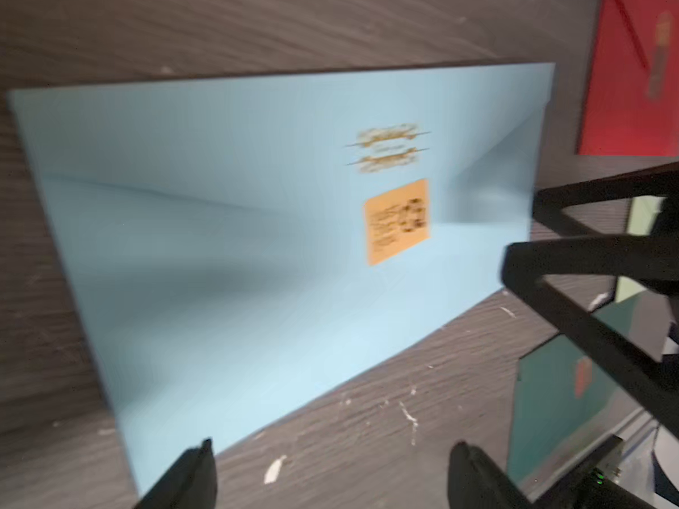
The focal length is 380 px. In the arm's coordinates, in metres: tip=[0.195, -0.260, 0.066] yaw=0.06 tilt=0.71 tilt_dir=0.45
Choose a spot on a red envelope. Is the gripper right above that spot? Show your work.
Red envelope: at (653, 30)
Where the gripper would land: (240, 391)
Offset right in the image: about 0.323 m
Offset up in the image: about 0.161 m
Image right, in the arm's axes = (cos(yaw), sin(yaw)) = (cos(0.06), sin(0.06)) = (0.998, 0.060)
Image up, in the arm's axes = (-sin(yaw), cos(yaw)) = (-0.060, 0.998)
Move = offset right * image right + offset up * image up = 0.323 * (0.998, 0.060) + 0.161 * (-0.060, 0.998) = (0.313, 0.180) m
New position = tip + move = (0.195, -0.260) + (0.313, 0.180) = (0.508, -0.080) m
Distance to move = sqrt(0.313^2 + 0.180^2) = 0.361 m
Lined up (within 0.02 m)? 0.361 >= 0.02, so no
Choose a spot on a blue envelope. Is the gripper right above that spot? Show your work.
Blue envelope: at (283, 222)
Where the gripper would land: (240, 391)
Offset right in the image: about 0.016 m
Offset up in the image: about 0.054 m
Image right, in the arm's axes = (cos(yaw), sin(yaw)) = (cos(0.06), sin(0.06)) = (0.998, 0.060)
Image up, in the arm's axes = (-sin(yaw), cos(yaw)) = (-0.060, 0.998)
Move = offset right * image right + offset up * image up = 0.016 * (0.998, 0.060) + 0.054 * (-0.060, 0.998) = (0.013, 0.055) m
New position = tip + move = (0.195, -0.260) + (0.013, 0.055) = (0.208, -0.205) m
Distance to move = sqrt(0.013^2 + 0.055^2) = 0.057 m
Lined up (within 0.02 m)? 0.057 >= 0.02, so no
